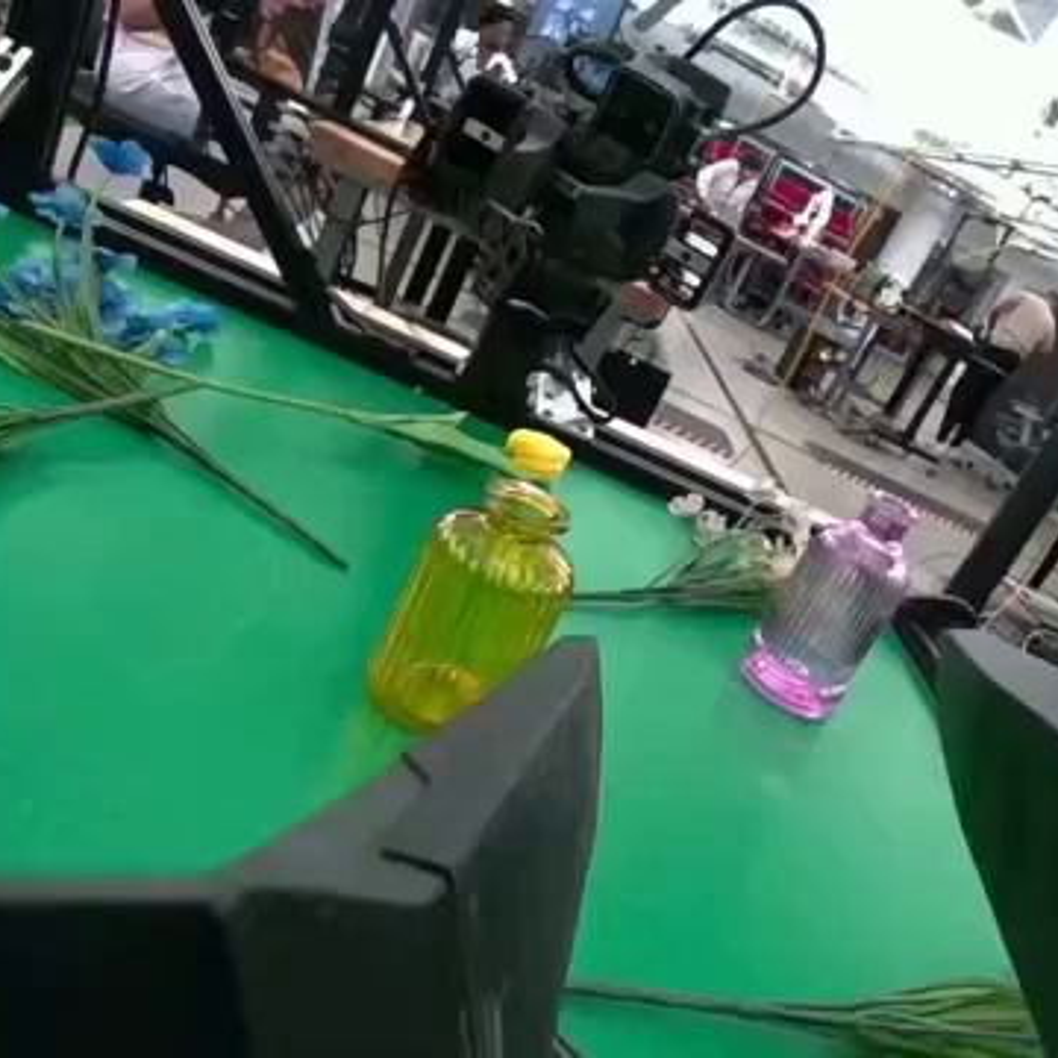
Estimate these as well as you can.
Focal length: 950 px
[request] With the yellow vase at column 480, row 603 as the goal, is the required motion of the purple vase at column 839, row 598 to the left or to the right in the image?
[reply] Left
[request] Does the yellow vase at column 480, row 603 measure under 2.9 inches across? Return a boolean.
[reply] True
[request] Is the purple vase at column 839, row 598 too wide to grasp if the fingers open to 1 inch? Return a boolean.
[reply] True
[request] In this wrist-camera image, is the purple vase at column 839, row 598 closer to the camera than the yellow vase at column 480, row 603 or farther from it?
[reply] Farther
